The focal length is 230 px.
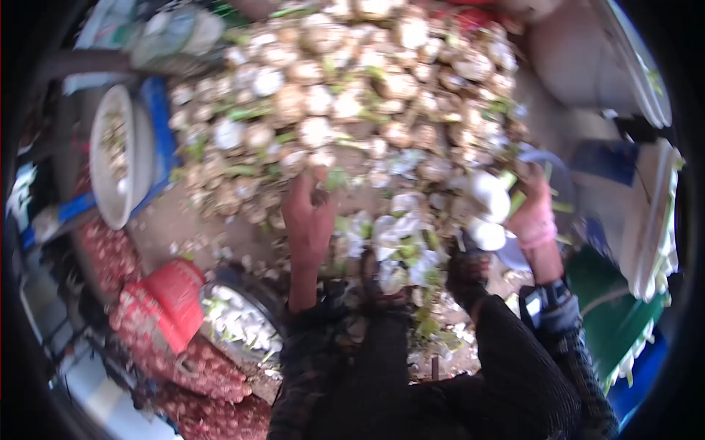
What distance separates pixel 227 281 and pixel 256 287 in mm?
76

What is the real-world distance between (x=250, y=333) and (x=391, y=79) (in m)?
0.65

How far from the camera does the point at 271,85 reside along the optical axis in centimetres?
23.3

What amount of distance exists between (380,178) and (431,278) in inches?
8.95

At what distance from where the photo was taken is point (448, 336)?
48.0 centimetres

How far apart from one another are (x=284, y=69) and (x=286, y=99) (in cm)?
4.4

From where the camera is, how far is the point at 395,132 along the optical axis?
34.2 centimetres

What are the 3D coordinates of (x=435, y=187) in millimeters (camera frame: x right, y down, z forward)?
(158, -61, 394)

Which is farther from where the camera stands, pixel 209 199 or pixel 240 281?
pixel 240 281

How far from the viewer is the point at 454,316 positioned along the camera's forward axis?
1.677 ft

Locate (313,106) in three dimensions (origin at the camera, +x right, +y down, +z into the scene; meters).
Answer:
(-0.051, -0.163, 0.287)

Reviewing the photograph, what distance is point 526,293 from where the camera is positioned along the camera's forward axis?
21.6cm

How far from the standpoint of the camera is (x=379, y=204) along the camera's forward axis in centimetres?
43.0

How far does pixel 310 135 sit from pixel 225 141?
142 millimetres

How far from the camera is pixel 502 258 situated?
360 mm

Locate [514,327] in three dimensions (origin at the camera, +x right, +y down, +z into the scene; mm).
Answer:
(209, 136, 204)

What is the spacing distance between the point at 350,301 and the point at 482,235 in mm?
340

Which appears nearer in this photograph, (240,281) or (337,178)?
(337,178)

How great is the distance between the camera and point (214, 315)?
503mm

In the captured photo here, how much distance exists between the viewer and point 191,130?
1.221 ft
